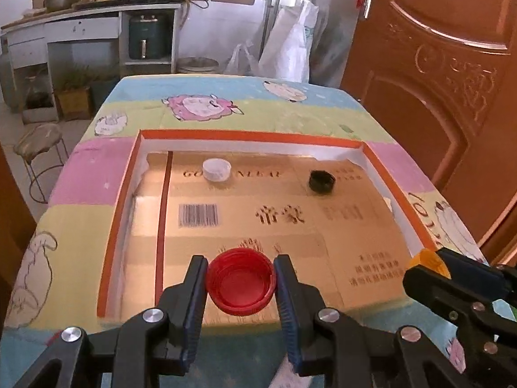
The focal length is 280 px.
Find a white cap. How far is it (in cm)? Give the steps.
Pixel: (216, 170)
Edges: (202, 170), (230, 170)
Apparent span = 230 - 202 = 28 px
Physical span ≈ 3.0 cm
Distance from the camera = focal length × physical span / apparent span = 280 × 3.0 / 28 = 30.0 cm
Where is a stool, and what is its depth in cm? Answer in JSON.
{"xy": [38, 147], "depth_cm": 90.3}
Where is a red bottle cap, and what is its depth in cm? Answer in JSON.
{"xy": [240, 285], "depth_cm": 11.8}
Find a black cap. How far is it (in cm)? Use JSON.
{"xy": [322, 181], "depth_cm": 30.2}
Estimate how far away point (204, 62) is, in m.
1.740
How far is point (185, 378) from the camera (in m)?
0.150
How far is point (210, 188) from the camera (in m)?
0.285
